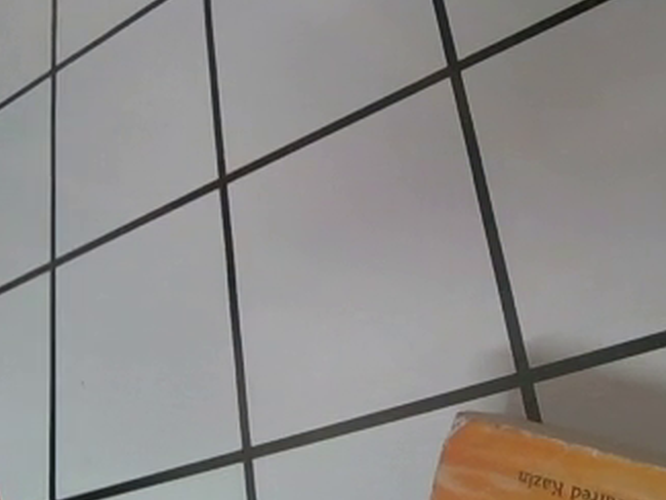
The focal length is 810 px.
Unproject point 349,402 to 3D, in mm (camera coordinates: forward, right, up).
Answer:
(250, 5, -46)

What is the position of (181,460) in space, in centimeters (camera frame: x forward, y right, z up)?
(28.6, -5.2, -7.2)

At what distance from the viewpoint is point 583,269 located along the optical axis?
21.4 cm

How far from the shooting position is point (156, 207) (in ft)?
1.067

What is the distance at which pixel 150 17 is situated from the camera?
358mm

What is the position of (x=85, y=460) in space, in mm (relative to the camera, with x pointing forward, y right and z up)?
(316, -94, -79)

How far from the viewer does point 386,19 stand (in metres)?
0.276

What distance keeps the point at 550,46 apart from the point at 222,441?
166mm

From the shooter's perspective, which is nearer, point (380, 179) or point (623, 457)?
point (623, 457)

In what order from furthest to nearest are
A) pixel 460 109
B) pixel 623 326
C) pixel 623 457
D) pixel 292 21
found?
1. pixel 292 21
2. pixel 460 109
3. pixel 623 326
4. pixel 623 457

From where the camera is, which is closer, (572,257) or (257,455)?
(572,257)

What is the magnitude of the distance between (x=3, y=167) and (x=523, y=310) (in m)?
0.284

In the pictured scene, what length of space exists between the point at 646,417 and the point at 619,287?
3.3 cm

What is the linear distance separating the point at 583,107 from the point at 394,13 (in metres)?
0.082

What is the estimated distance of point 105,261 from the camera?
33.7 cm

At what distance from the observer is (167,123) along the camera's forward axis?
334 millimetres

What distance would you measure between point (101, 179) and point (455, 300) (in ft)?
0.601

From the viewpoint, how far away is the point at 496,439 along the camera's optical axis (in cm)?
19.1

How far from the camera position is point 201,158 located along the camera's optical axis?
316 mm

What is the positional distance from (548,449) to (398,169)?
107mm

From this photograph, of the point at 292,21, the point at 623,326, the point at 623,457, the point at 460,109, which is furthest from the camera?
the point at 292,21

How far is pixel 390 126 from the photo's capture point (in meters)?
0.264

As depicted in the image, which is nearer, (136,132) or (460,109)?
(460,109)
